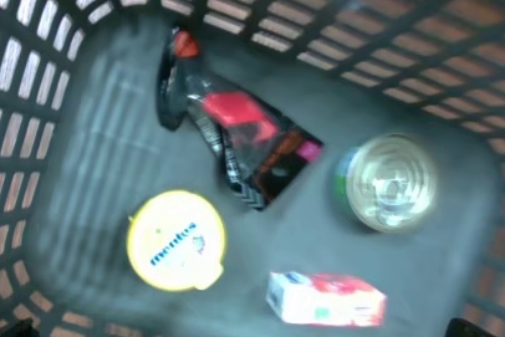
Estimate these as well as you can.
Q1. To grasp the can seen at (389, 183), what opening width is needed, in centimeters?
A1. ~7.7 centimeters

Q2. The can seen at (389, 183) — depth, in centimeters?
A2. ~30.6 centimeters

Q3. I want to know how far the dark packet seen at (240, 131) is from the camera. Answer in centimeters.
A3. ~28.9 centimeters

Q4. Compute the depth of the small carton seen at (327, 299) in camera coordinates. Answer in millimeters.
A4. ~284 millimeters

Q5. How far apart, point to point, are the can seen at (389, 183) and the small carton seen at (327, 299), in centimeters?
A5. ~10.0 centimeters

